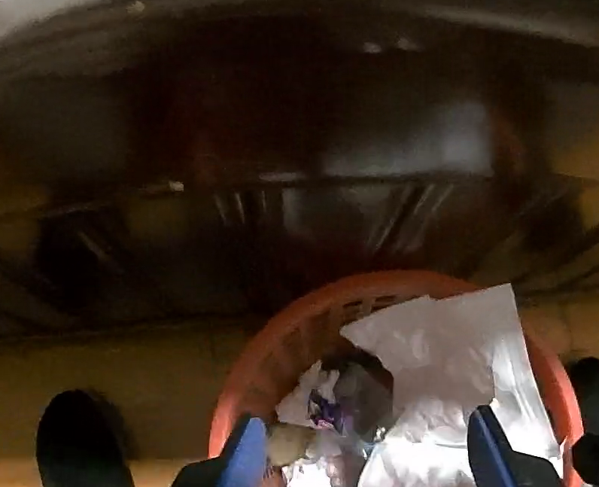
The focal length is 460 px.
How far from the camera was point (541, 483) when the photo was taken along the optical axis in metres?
0.076

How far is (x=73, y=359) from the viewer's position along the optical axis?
1.686ft

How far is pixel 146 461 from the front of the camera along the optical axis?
48.1 centimetres

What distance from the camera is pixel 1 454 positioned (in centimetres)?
47.3

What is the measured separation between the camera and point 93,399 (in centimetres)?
50.0

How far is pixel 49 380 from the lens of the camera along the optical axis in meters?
0.506

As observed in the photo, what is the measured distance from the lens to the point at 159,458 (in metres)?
0.483

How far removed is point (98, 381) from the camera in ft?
1.669
